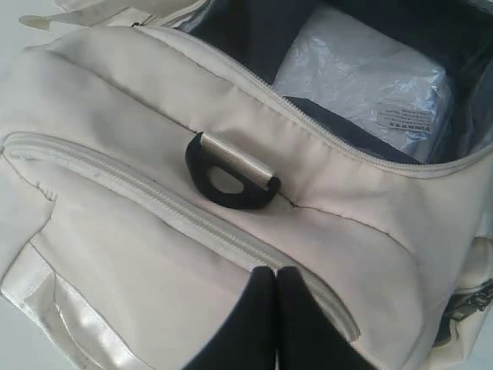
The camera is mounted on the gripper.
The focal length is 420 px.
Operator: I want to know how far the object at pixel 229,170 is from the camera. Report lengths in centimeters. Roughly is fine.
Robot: 20
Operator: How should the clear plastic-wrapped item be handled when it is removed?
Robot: It should be gripped gently and lifted out slowly so that the plastic does not tear or snag on the zipper.
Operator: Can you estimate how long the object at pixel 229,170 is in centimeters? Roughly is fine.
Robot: 5
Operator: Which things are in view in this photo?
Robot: The photo shows a cream-coloured bag with zippers, a black loop attached to it, a clear plastic-wrapped item, and a dark gripper at the lower edge.
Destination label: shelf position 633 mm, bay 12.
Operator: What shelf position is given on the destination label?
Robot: The shelf position given is 633 mm.
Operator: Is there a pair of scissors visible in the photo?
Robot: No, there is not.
